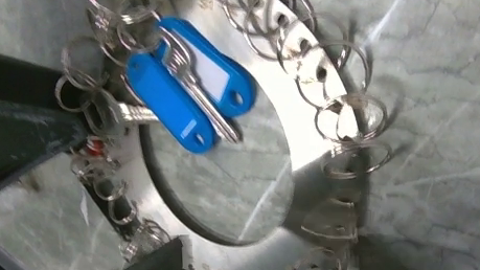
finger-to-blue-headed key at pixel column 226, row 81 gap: 6.4cm
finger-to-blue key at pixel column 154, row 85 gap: 8.3cm
